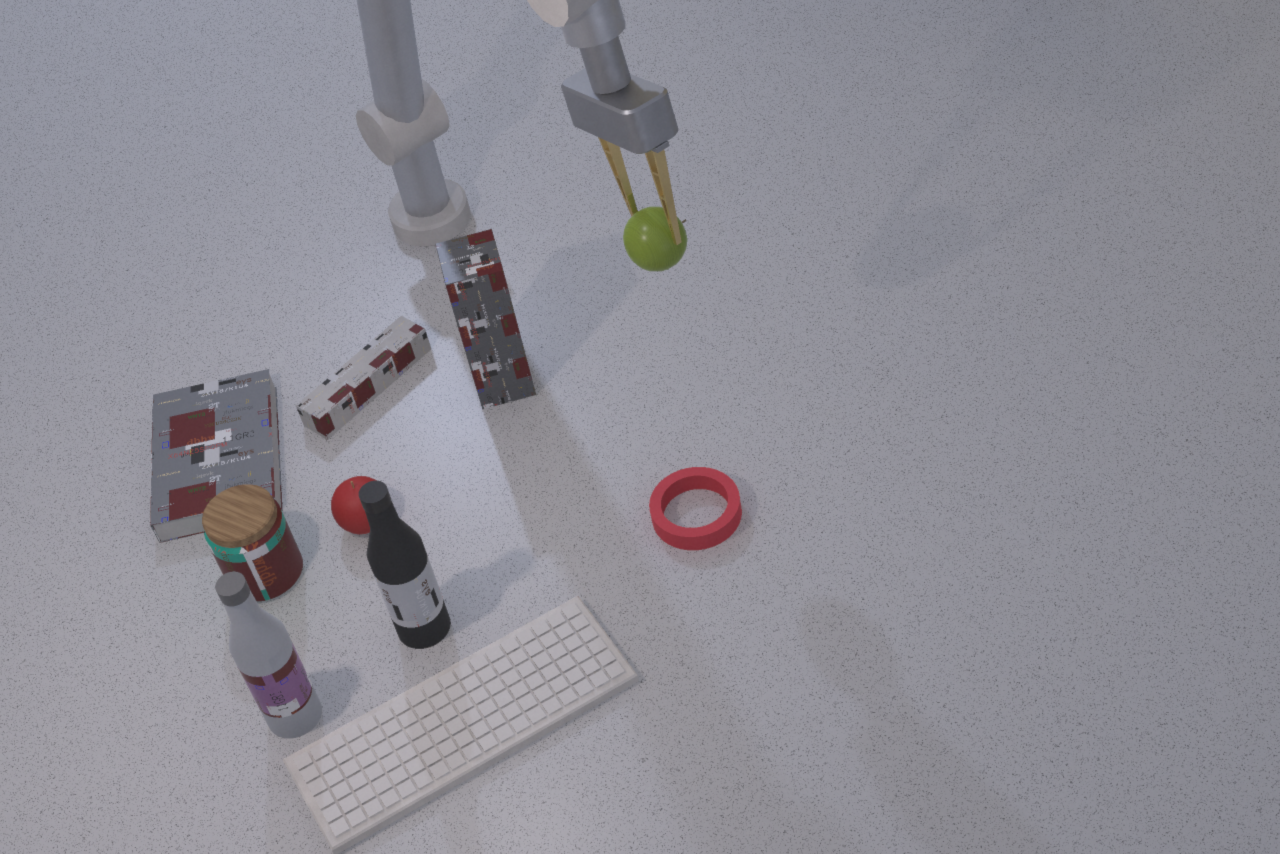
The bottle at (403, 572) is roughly 0.06m across.
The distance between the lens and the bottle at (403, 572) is 1.93m.
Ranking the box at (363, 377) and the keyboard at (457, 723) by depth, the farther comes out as the box.
